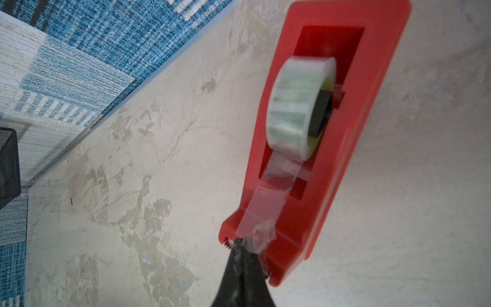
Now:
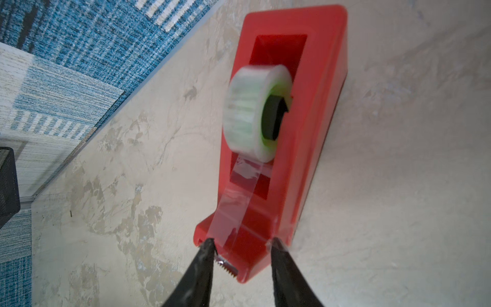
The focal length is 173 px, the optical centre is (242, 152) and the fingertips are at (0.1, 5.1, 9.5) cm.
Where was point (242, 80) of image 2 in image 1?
[292, 71]
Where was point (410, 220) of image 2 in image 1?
[446, 231]
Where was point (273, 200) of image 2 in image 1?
[309, 201]
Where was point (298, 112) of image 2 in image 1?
[349, 109]
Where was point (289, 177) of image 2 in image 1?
[330, 178]
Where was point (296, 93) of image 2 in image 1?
[348, 89]
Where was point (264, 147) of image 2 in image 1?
[306, 145]
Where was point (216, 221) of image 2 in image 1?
[245, 219]
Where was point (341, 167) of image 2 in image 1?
[372, 171]
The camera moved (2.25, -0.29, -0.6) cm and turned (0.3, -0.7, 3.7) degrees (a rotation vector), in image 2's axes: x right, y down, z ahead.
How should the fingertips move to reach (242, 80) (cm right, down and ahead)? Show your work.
Same point in image 1: (292, 71)
Lens distortion: small
With the camera's turn undone = (292, 71) rotated by (-0.3, 0.7, -3.7) degrees = (289, 69)
Shift in x = 289 - 242 = 47 px
Pixels from centre = 289 - 242 = 47 px
Depth = (focal length · move right - pixels from centre · move ahead) / shift = (173 · 2.25 - 47 · (-0.6)) / 47 = (389.25 - (-28.2)) / 47 = 417.45 / 47 = 8.9 cm
Right of the camera ≈ 0.0 cm
Down from the camera ≈ -3.5 cm
Offset = (right, down, depth) - fingertips = (0.0, -3.5, 8.9) - (0.1, 5.1, 9.5) = (-0.1, -8.6, -0.6) cm
Would closing now pinch that exact spot? no
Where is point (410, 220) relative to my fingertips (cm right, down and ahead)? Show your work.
Same point in image 1: (446, 231)
Lens distortion: small
With the camera's turn undone = (446, 231) rotated by (-0.3, 0.7, -3.7) degrees = (456, 220)
Shift in x = 456 - 410 = 46 px
Pixels from centre = 456 - 242 = 214 px
Depth = (focal length · move right - pixels from centre · move ahead) / shift = (173 · 2.25 - 214 · (-0.6)) / 46 = (389.25 - (-128.4)) / 46 = 517.65 / 46 = 11.3 cm
Right of the camera ≈ 11.1 cm
Down from the camera ≈ 4.2 cm
Offset = (right, down, depth) - fingertips = (11.1, 4.2, 11.3) - (0.1, 5.1, 9.5) = (11.0, -0.9, 1.8) cm
Would closing now pinch that exact spot? no
